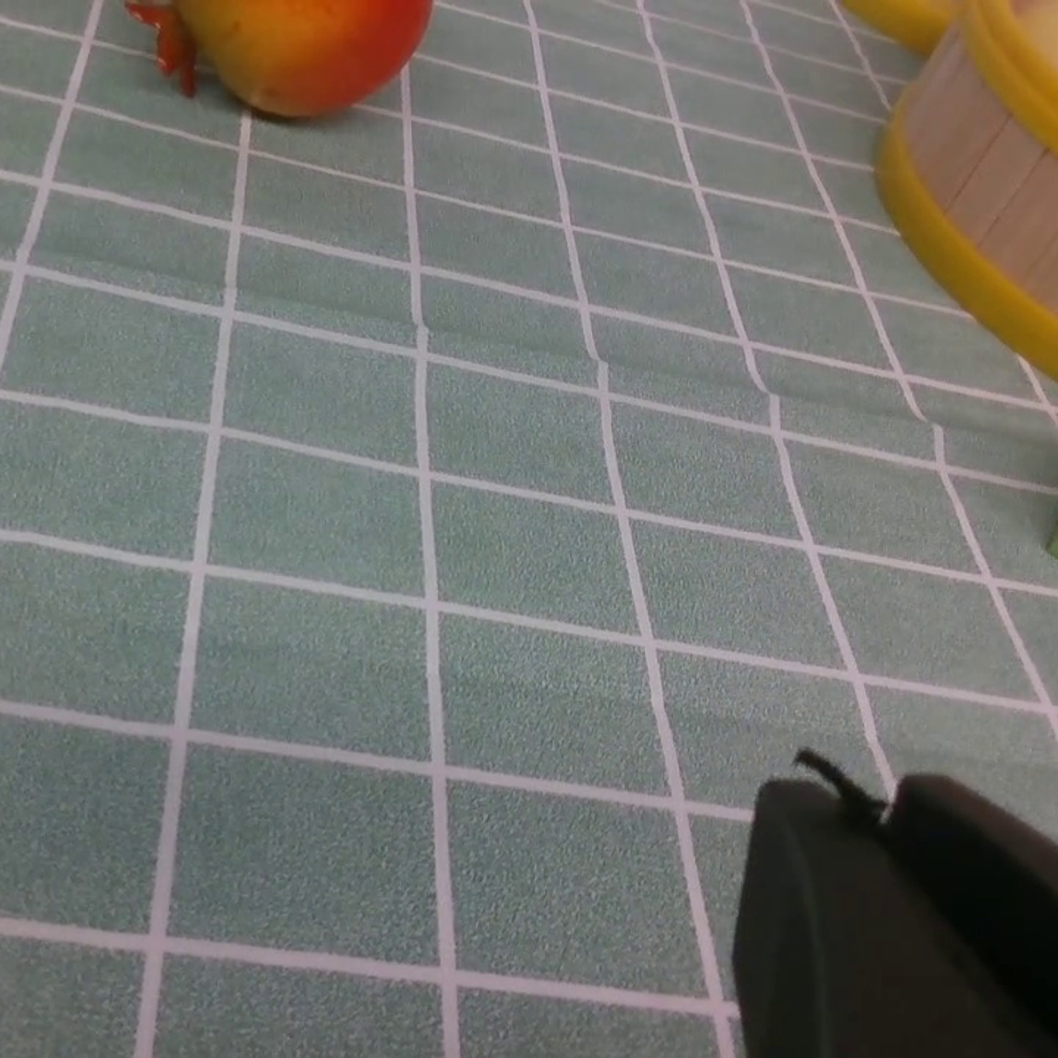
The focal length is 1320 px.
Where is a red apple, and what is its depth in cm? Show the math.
Pixel: (297, 53)
Edges: (156, 59), (410, 59)
Size in the image = 410 - 156 = 254 px
True size ~ 7.0 cm
Depth = focal length * true size / size in the image = 1320 * 7.0 / 254 = 36.4 cm
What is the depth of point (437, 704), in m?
0.249
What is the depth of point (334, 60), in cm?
35.6
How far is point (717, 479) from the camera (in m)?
0.319
